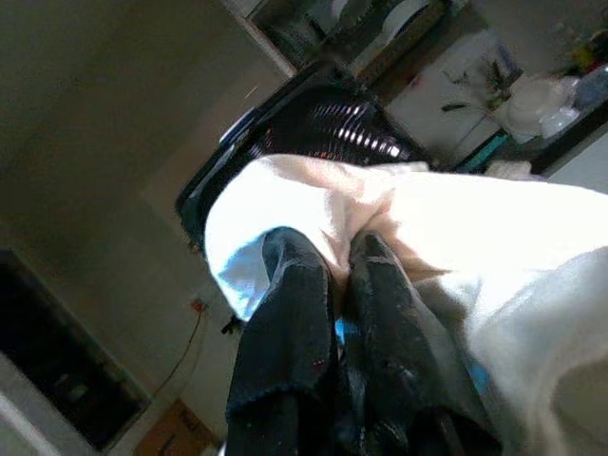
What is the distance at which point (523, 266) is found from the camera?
9.2 centimetres

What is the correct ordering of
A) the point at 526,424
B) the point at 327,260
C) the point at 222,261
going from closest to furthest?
the point at 526,424 → the point at 327,260 → the point at 222,261

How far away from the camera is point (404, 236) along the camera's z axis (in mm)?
105

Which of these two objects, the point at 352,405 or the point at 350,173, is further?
the point at 350,173

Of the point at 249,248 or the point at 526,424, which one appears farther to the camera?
the point at 249,248

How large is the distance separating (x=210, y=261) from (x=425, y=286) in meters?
0.063

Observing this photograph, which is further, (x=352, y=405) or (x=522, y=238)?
(x=522, y=238)

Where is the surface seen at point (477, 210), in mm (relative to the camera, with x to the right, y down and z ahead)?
(48, -3, 106)

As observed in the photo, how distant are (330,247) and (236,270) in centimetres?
3.9

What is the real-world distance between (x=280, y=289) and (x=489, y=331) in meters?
0.044

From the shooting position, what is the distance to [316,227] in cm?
8.4

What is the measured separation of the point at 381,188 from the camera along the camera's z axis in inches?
4.39

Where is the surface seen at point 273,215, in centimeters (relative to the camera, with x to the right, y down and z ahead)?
(-0.7, -0.2, 9.4)

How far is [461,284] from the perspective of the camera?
0.305ft

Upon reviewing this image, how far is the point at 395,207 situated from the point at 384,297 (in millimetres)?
49

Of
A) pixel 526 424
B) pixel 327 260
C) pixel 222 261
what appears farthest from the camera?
pixel 222 261

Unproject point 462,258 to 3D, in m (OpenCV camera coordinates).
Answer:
(0.041, 0.009, 0.099)

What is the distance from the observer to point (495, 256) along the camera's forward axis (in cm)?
9.7

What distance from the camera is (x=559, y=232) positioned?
0.097 metres

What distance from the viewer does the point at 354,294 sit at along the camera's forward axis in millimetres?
73

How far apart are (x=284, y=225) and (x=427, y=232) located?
0.041 metres

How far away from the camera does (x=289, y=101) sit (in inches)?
32.89

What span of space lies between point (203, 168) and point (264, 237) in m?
0.830
